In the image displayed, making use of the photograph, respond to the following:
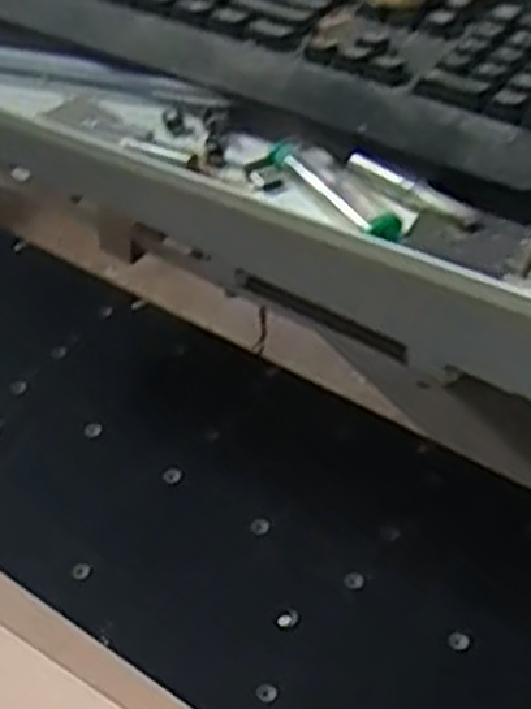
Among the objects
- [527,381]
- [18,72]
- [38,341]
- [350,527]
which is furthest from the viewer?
[527,381]

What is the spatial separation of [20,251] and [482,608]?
18.00 inches

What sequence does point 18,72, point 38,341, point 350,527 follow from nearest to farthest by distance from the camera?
point 18,72 < point 350,527 < point 38,341

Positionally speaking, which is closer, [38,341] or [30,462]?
[30,462]

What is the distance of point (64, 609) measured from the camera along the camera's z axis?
0.582 m

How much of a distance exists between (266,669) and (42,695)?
26.6 cm

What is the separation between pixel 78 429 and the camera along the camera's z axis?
0.674 meters

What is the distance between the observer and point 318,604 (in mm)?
588

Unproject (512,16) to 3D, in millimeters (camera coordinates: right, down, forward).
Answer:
(123, -169, 565)

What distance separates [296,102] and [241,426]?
23.5cm

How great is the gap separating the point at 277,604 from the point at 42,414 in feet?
0.725

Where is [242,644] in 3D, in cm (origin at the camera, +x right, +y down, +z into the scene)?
(-1.2, 17.2, 56.5)

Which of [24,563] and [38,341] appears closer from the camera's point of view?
[24,563]

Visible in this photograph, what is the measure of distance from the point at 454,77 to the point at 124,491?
309mm

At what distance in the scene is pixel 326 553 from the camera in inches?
24.18

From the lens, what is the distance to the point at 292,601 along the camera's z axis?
0.587 metres

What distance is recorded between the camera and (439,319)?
1.024 metres

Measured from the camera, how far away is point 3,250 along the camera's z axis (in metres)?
0.803

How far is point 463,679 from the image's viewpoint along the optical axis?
56.1 centimetres

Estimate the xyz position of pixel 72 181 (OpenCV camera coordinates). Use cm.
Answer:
(-28.4, -24.8, 146.8)

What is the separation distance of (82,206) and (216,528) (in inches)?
38.32

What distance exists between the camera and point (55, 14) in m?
0.571
